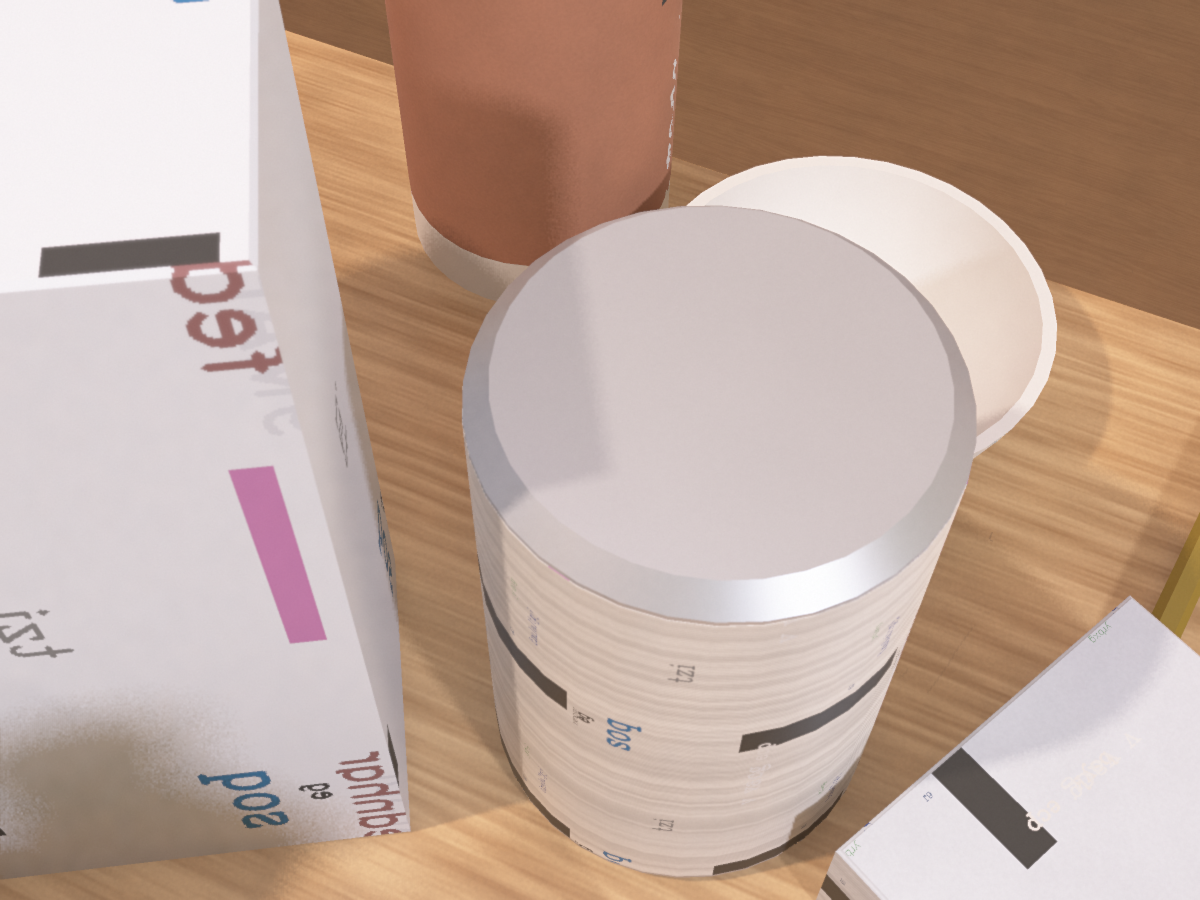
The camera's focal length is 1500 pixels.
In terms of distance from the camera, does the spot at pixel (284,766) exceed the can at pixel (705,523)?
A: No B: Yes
B

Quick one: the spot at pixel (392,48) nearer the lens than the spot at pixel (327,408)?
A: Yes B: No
B

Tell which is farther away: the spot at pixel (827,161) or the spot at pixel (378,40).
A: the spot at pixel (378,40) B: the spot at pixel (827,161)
A

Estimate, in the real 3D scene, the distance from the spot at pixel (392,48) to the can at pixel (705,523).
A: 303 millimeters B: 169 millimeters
B

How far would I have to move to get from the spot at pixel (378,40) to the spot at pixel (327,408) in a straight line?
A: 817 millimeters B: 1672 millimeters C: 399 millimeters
B

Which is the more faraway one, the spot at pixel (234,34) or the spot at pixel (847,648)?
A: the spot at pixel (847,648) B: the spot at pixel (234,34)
A

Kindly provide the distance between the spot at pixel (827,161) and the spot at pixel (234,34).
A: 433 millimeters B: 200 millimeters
B

